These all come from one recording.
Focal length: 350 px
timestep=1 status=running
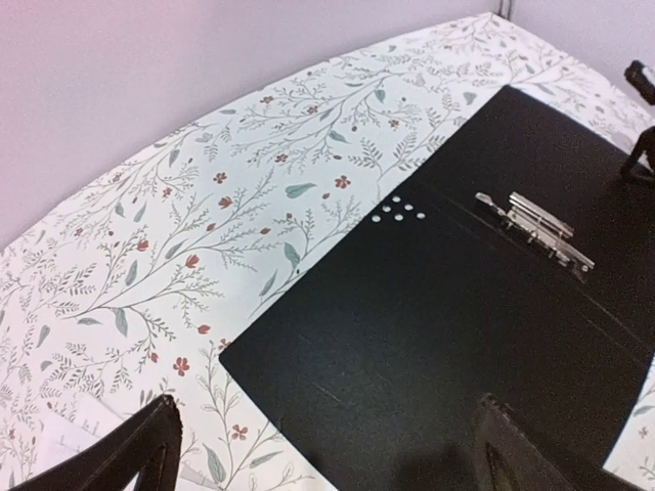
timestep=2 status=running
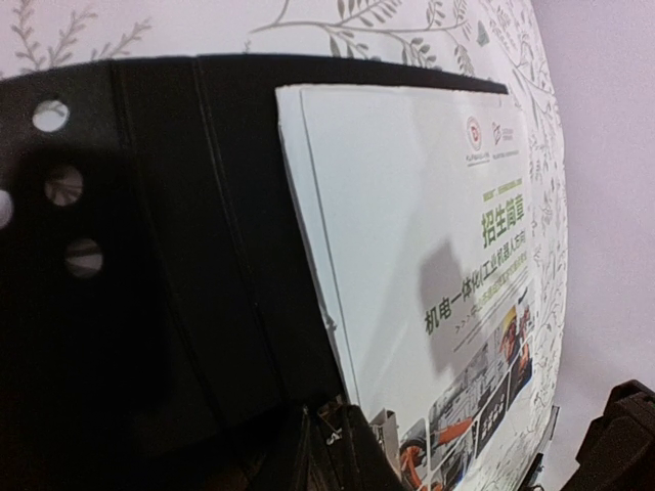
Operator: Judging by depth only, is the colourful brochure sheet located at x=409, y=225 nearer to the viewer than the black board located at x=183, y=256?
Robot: No
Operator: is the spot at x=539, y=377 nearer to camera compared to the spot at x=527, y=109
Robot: No
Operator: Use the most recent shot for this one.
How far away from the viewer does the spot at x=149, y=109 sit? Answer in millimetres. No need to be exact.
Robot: Approx. 65 mm
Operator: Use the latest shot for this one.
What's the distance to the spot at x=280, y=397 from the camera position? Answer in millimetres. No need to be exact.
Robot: Approx. 89 mm
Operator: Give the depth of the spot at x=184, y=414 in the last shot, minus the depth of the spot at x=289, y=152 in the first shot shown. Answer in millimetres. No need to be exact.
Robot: -318 mm
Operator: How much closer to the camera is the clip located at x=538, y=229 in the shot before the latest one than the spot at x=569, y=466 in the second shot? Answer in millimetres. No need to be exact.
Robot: 198 mm
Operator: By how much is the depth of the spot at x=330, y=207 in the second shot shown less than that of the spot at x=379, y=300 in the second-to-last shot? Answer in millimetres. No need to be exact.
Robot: 181 mm
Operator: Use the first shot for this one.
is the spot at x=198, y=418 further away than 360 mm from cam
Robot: No
